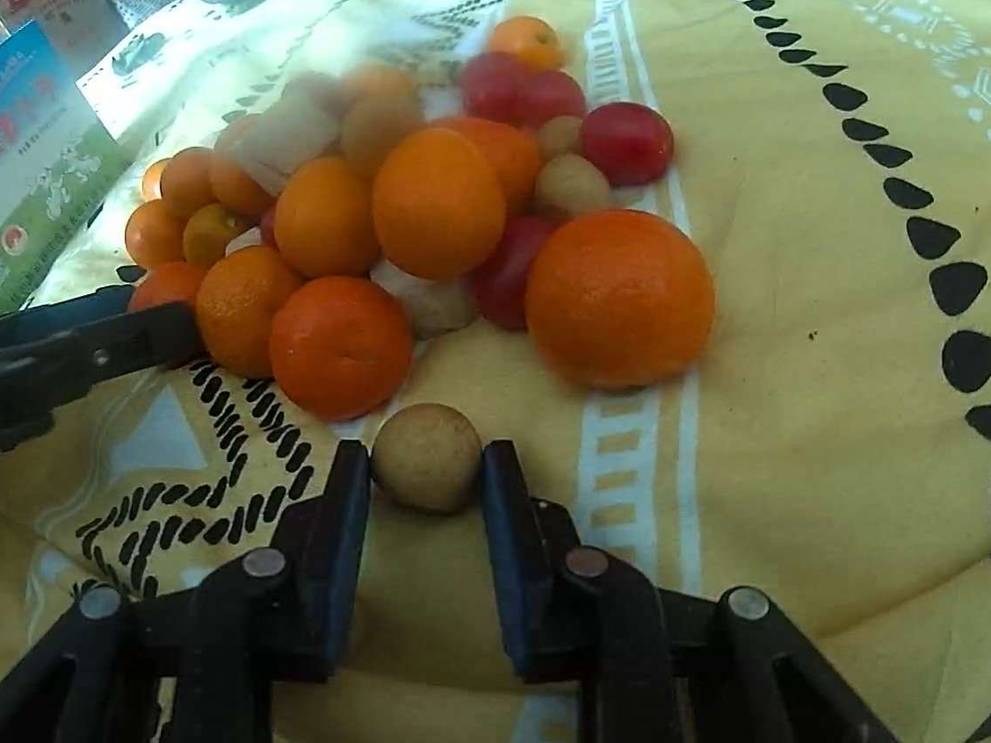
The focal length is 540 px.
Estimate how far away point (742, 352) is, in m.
0.105
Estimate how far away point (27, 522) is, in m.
0.149
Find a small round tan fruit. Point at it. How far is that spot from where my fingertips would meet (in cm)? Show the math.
Where the fingertips would meet: at (421, 482), depth ~ 12.9 cm
Small round tan fruit: at (426, 469), depth ~ 11.1 cm
Ahead = object depth - fingertip depth = 11.1 - 12.9 = -1.8 cm
Right of the fingertips ~ 0.1 cm
Down from the fingertips ~ -0.8 cm
Straight-line distance = sqrt(ahead**2 + right**2 + down**2) = sqrt((-1.8)**2 + 0.1**2 + (-0.8)**2) = 2.0 cm
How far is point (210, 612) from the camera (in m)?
0.065
